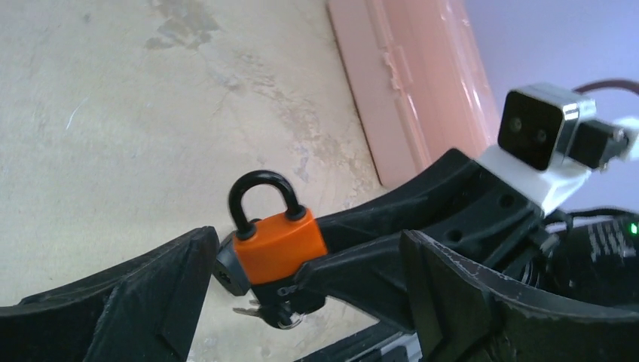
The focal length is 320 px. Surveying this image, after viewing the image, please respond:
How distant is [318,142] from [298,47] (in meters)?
0.170

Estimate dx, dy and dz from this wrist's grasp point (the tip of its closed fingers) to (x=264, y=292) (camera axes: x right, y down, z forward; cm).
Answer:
(-2.3, 3.2, 1.8)

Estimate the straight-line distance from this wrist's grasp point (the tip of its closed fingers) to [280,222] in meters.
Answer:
0.018

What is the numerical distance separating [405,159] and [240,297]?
1.256ft

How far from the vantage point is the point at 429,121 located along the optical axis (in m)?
0.565

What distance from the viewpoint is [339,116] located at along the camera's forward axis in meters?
0.604

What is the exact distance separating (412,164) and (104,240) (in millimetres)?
481

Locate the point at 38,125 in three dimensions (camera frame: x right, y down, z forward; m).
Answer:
(-0.231, -0.047, 0.258)

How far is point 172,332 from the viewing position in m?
0.105

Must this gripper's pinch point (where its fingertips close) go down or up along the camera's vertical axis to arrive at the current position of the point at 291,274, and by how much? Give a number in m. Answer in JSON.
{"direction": "down", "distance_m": 0.021}

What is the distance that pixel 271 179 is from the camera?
5.75 inches

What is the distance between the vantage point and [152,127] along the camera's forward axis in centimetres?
33.0

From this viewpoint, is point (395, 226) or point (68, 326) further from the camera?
point (395, 226)

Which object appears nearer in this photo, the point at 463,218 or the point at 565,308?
the point at 565,308

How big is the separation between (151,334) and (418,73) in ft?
1.848

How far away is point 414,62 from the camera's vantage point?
1.835 ft

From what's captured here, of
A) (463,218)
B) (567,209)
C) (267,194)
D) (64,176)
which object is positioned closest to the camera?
(463,218)

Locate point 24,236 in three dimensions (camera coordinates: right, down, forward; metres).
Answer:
(-0.223, 0.039, 0.238)

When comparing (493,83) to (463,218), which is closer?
(463,218)

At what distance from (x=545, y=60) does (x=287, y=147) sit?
564mm

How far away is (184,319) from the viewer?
0.115 metres

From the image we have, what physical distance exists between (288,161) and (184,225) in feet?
0.608

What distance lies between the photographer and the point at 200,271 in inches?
5.11

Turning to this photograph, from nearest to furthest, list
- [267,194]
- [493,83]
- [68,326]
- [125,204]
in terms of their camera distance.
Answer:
[68,326] < [125,204] < [267,194] < [493,83]

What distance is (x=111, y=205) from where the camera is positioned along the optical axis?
28.5 cm

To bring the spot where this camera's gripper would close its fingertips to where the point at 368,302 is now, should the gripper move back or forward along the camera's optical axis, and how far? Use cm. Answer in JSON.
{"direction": "forward", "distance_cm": 2.5}

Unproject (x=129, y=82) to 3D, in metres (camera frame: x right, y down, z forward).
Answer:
(-0.196, -0.102, 0.322)
